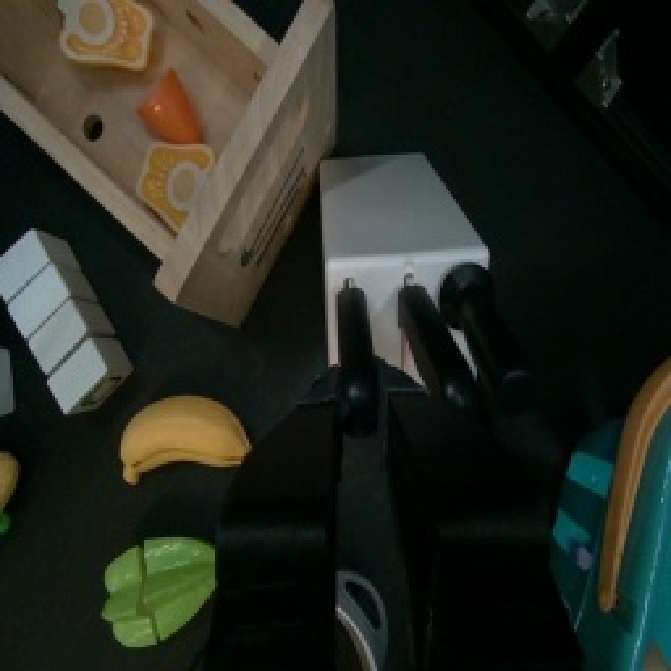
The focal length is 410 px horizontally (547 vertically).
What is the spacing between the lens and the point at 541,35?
0.291 metres

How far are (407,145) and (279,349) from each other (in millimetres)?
151

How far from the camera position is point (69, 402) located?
26.7cm

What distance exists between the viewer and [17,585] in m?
0.296

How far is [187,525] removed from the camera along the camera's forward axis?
0.983 feet

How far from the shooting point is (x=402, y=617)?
0.298 m

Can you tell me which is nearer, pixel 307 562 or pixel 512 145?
pixel 307 562

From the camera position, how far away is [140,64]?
28.7cm

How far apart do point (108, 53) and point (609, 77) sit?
347mm

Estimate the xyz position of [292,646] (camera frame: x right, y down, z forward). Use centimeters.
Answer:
(-0.7, 3.7, 6.4)

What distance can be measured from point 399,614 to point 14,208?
1.204ft

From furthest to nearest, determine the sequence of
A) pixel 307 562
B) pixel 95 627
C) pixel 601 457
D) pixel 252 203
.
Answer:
pixel 95 627
pixel 601 457
pixel 252 203
pixel 307 562

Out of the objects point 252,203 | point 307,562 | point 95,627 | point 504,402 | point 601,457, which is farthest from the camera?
point 95,627

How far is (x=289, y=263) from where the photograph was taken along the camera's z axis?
12.14 inches

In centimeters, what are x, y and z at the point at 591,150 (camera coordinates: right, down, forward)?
(19.3, -10.4, 31.0)

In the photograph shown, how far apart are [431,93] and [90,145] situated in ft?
0.836

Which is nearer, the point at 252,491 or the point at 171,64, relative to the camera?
the point at 252,491

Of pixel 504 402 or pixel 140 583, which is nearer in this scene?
pixel 504 402

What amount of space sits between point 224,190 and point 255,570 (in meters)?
0.141

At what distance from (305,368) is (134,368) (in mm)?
127

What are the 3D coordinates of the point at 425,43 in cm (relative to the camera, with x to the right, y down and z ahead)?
(6.8, -16.7, 31.4)

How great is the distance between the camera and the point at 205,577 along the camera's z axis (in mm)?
276

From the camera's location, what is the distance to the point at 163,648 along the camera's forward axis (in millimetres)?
296
